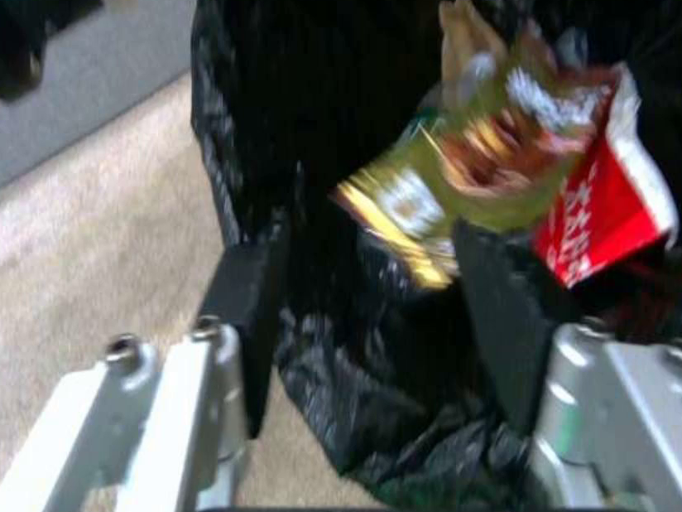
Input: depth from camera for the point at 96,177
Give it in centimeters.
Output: It's about 60.0 cm away.
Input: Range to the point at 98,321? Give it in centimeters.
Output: It's roughly 49.6 cm from the lens.
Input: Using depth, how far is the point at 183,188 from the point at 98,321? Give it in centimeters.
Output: About 16.5 cm apart.
